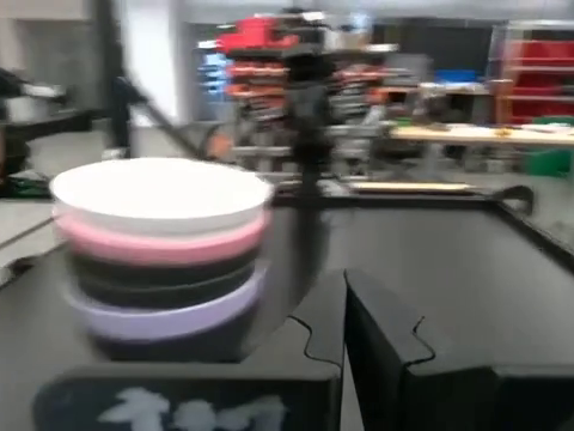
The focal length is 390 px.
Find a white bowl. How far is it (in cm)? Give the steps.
Location: (147, 196)
Edge pixels: (53, 197), (270, 197)
Apparent size = 270 − 53 = 217 px
Real size ≈ 14.2 cm
Depth = focal length × real size ÷ apparent size = 390 × 14.2 ÷ 217 = 25.5 cm
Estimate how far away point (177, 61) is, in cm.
483.1
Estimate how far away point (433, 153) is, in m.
2.762
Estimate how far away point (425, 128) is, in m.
2.658
